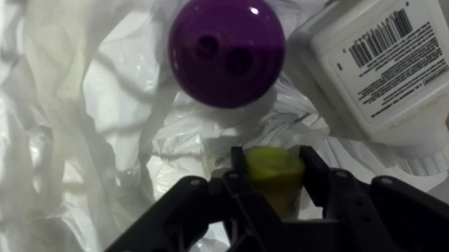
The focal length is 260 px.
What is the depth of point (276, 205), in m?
0.14
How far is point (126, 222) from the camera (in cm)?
17.5
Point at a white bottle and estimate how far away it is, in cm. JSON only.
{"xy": [368, 51], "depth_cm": 11.6}
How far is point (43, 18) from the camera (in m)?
0.14
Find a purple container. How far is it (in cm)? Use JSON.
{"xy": [226, 39], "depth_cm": 9.0}
